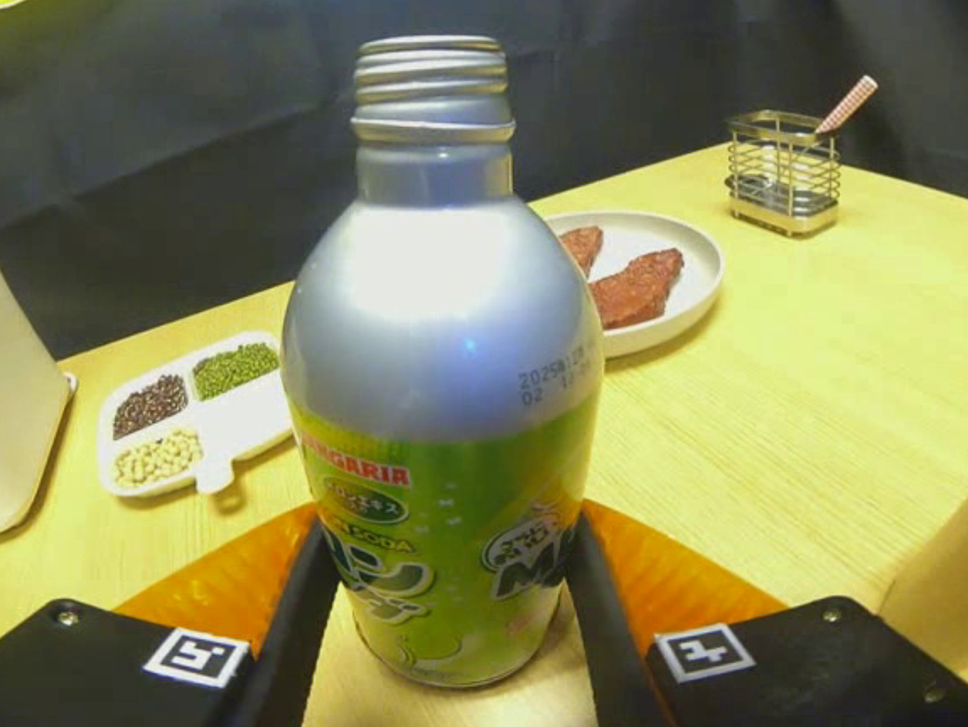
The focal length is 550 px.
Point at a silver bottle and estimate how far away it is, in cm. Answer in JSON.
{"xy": [437, 338], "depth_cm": 8.2}
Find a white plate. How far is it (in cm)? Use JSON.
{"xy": [699, 262], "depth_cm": 37.4}
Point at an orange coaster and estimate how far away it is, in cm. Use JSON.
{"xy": [218, 591], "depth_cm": 9.1}
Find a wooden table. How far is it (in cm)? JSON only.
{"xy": [876, 387], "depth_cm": 24.0}
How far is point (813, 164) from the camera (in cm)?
41.6
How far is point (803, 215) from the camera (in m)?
0.40
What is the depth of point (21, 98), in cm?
40.8
